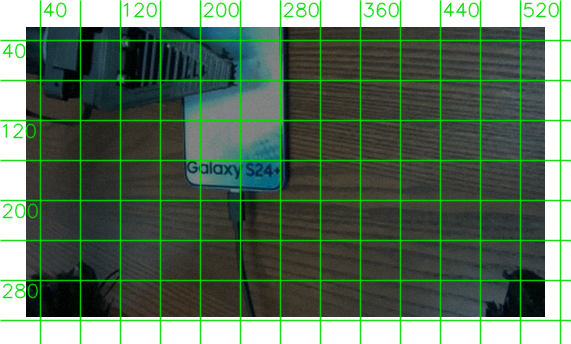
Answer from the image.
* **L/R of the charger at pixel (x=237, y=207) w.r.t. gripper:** Left.
